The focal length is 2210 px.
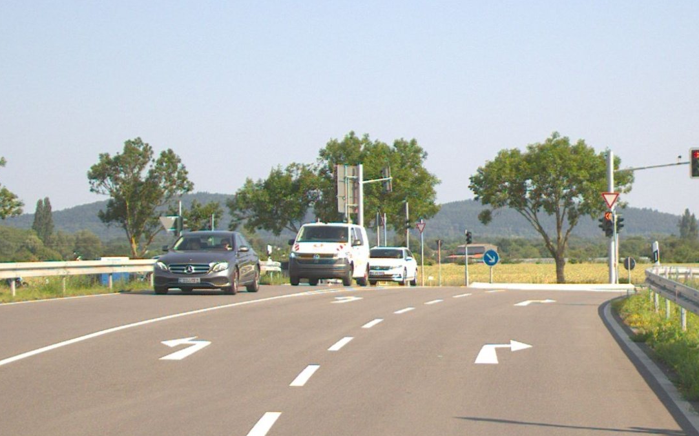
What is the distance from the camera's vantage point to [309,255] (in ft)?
221

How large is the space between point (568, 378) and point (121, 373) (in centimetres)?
449

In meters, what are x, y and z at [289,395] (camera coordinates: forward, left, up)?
(19.79, 0.53, -1.58)

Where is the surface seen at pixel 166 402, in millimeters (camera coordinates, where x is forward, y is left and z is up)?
(18840, 1548, -1563)

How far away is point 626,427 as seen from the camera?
17.0 m

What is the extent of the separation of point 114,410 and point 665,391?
5566mm

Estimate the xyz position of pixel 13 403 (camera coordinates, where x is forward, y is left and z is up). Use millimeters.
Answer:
(18800, 2831, -1559)

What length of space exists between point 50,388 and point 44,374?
1.85m

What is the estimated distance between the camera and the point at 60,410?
17.9 meters

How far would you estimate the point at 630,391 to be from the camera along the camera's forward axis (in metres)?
20.6

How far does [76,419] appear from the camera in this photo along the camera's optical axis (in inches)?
679

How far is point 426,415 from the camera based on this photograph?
706 inches

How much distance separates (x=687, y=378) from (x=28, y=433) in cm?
819

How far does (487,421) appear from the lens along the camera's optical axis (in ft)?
56.9

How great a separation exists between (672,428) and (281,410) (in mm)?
3314

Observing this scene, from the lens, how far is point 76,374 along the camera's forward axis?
2217cm

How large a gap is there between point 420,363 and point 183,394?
5046mm

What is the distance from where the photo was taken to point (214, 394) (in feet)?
64.9
